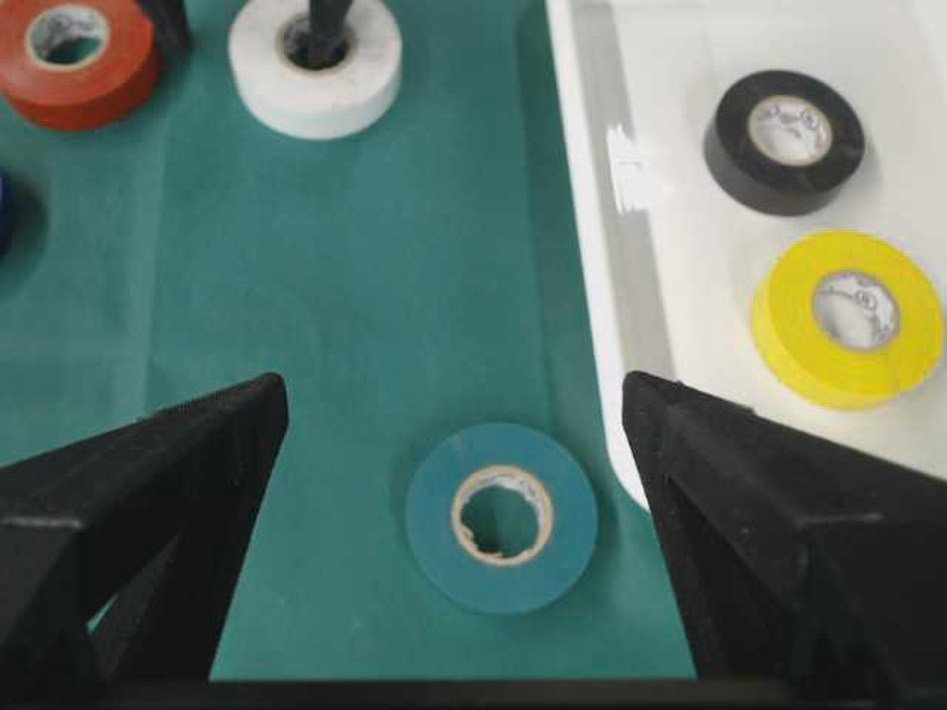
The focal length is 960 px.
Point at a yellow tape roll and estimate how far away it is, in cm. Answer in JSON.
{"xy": [836, 274], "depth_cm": 39.6}
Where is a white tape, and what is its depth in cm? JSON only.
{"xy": [333, 102], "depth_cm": 41.4}
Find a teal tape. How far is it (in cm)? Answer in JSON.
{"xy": [489, 587], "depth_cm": 34.0}
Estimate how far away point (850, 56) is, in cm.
46.2
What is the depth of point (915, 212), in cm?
43.1
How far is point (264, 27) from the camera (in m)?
0.422
